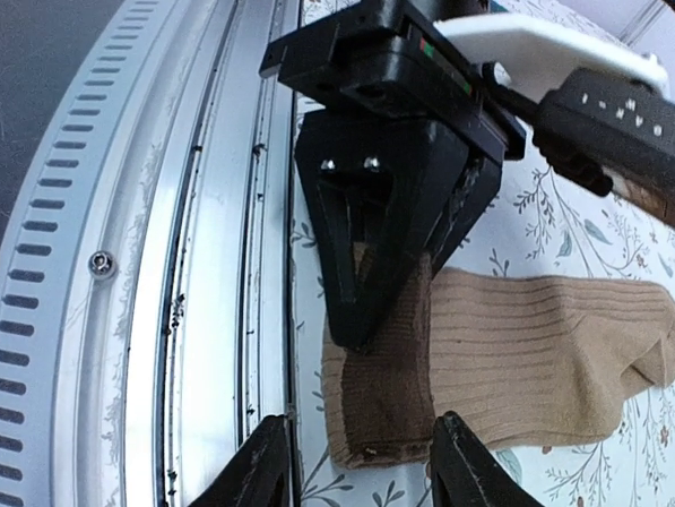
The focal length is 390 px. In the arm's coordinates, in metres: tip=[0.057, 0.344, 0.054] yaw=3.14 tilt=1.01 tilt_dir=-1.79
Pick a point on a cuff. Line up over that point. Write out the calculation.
Cuff: at (382, 417)
Going straight down, the gripper lands at: (329, 433)
Offset right in the image: about 0.013 m
Offset up in the image: about 0.005 m
Image right, in the arm's axes = (cos(yaw), sin(yaw)) = (cos(3.14), sin(3.14)) = (-1.000, 0.002)
Image up, in the arm's axes = (-sin(yaw), cos(yaw)) = (-0.002, -1.000)
Move = offset right * image right + offset up * image up = 0.013 * (-1.000, 0.002) + 0.005 * (-0.002, -1.000) = (-0.013, -0.005) m
New position = tip + move = (0.057, 0.344) + (-0.013, -0.005) = (0.044, 0.339) m
Distance to move = sqrt((-0.013)^2 + (-0.005)^2) = 0.014 m
Already lined up (within 0.02 m)? 0.014 < 0.02, so yes
